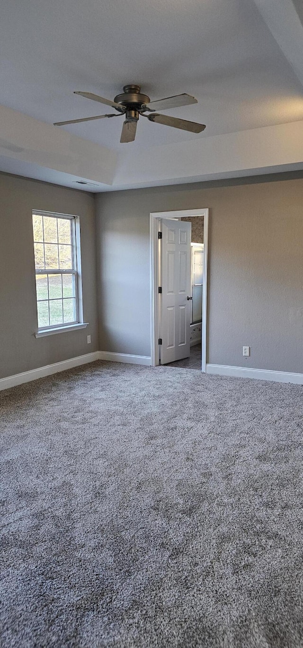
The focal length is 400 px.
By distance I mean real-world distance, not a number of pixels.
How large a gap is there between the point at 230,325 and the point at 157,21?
10.9 ft

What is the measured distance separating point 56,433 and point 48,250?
8.52 ft

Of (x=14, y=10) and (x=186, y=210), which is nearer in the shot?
(x=14, y=10)

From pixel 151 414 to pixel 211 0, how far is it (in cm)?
305

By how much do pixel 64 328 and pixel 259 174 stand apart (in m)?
3.03

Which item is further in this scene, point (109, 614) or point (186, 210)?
point (186, 210)

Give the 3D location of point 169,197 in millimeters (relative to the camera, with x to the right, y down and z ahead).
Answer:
(234, -1628, 5129)

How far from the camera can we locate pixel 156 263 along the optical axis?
5344mm

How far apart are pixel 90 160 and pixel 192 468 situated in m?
3.57

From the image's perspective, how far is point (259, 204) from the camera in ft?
14.9

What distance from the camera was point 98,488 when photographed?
98.0 inches

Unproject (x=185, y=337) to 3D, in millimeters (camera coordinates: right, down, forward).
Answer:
(518, 203, 6016)

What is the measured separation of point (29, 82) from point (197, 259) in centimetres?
425

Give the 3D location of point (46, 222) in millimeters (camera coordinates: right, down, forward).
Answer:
(-1320, -1279, 5023)

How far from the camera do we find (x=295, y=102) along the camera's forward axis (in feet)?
11.0

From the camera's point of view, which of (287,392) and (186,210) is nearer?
(287,392)

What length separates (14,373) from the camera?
4.60 m

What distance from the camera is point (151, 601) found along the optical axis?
5.41 ft

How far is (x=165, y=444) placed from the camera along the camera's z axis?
3.10m

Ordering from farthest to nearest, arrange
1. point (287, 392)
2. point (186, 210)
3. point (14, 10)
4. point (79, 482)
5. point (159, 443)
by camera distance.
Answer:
point (186, 210), point (287, 392), point (159, 443), point (79, 482), point (14, 10)

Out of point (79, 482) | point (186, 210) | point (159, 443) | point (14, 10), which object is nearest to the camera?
point (14, 10)

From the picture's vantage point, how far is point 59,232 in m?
5.25

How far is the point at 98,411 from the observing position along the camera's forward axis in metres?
3.82
